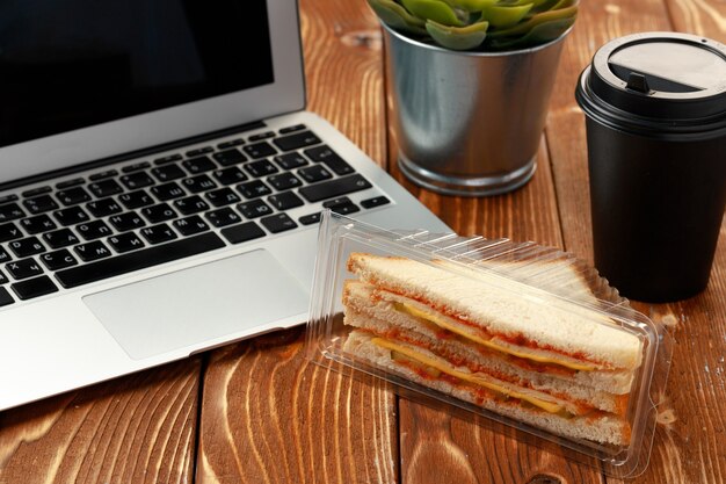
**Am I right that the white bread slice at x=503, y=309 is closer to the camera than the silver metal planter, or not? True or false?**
true

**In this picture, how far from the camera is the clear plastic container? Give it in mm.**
748 mm

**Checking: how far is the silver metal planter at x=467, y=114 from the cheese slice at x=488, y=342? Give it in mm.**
201 mm

